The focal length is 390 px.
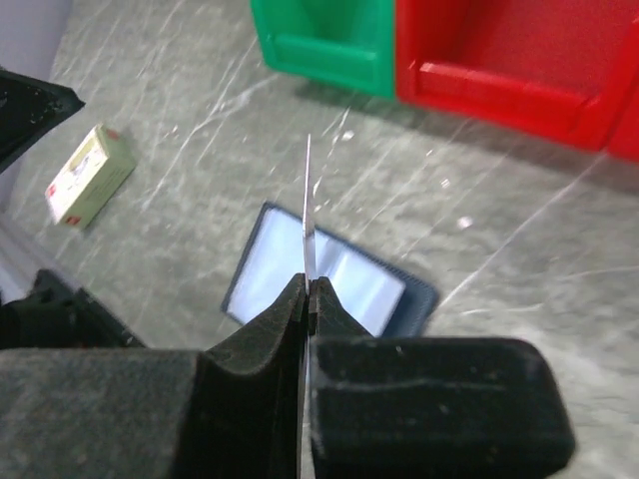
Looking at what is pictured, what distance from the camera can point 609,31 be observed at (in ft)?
0.737

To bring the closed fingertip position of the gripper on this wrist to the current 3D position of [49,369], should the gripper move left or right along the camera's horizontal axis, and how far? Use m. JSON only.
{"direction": "left", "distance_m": 0.020}

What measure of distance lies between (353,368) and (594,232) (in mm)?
237

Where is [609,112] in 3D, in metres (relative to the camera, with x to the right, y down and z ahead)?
(0.130, -0.057, 0.179)

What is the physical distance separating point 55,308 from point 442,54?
454 millimetres

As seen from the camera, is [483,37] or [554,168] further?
[483,37]

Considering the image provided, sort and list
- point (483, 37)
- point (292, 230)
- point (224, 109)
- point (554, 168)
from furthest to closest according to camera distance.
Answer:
point (224, 109) > point (292, 230) > point (483, 37) > point (554, 168)

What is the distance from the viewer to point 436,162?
0.266 meters

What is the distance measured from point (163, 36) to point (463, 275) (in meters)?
0.415

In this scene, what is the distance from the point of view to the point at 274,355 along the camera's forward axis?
7.5 centimetres

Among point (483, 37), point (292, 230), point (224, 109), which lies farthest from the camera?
point (224, 109)

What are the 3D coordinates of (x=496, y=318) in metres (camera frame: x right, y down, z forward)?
(0.103, 0.050, 0.237)

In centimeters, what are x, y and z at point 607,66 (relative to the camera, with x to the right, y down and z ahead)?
(16.1, -9.8, 22.3)

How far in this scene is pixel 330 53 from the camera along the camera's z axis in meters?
0.267

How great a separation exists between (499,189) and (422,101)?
0.239 feet

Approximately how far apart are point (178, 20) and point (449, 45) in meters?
0.317

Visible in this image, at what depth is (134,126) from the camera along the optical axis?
0.444m

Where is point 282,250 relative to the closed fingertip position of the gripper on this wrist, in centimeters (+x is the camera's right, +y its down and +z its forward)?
(-3.3, -0.6, 16.2)

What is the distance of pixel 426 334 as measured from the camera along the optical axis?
10.03 inches

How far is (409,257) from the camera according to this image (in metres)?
0.268

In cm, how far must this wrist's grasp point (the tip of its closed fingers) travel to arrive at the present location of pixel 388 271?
11.6

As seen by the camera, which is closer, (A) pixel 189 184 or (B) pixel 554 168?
(B) pixel 554 168

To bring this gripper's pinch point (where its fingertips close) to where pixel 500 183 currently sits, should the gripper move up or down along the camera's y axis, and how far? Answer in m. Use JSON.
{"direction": "up", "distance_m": 0.050}

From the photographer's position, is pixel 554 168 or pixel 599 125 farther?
pixel 554 168

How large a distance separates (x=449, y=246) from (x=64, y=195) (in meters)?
0.420

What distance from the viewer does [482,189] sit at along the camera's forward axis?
0.250 metres

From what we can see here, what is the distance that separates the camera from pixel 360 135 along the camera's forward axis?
298 millimetres
